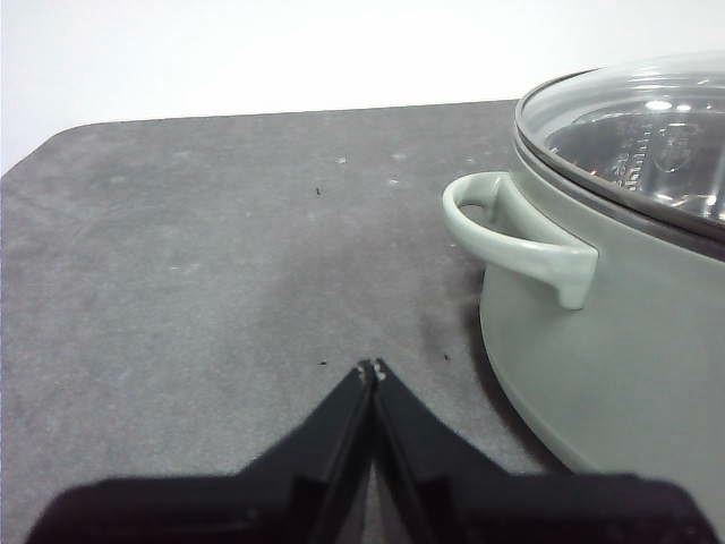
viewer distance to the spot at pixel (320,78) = 28.8 inches.
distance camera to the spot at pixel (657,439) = 7.2 inches.
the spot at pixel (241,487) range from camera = 2.2 inches.
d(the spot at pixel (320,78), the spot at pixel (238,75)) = 4.4 inches.
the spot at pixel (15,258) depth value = 16.4 inches.
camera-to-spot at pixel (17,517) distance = 9.0 inches.
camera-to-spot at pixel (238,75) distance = 28.3 inches.
